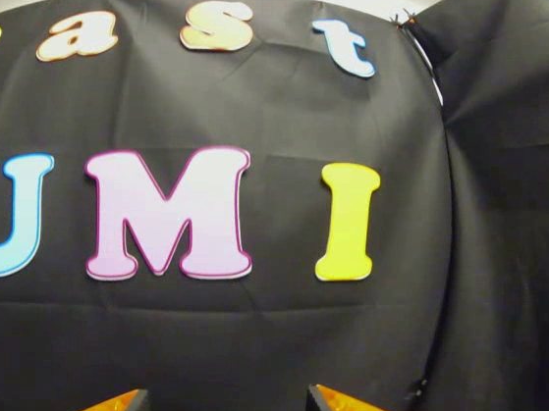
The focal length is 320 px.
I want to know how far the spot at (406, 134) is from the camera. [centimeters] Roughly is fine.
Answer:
Its depth is about 82 centimeters.
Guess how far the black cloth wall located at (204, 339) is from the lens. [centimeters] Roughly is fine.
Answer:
Roughly 58 centimeters.
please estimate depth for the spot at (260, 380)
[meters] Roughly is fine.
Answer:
Depth: 0.59 meters.
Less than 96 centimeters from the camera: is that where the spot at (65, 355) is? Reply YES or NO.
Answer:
YES
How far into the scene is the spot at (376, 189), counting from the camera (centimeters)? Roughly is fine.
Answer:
It's 76 centimeters away.
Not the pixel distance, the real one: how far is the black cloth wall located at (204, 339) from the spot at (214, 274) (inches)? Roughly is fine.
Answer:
It comes to 6 inches.
